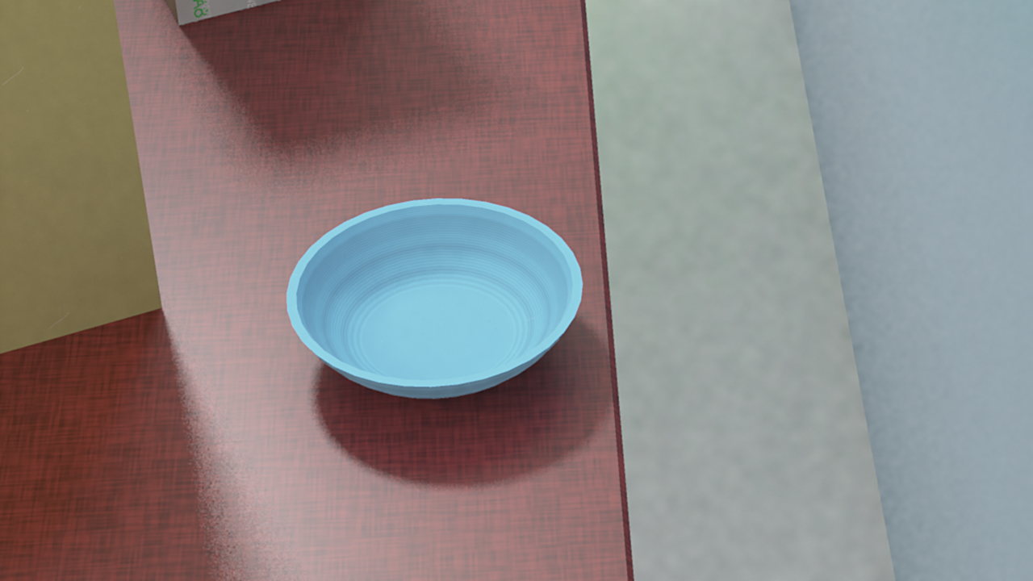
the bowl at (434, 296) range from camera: 0.918 meters
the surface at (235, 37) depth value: 1.045 meters
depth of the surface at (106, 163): 0.884 meters
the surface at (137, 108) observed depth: 1.013 meters
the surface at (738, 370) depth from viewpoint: 1.947 meters
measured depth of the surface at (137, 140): 0.998 meters
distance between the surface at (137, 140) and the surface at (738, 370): 0.996 meters
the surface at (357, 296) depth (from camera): 0.915 meters
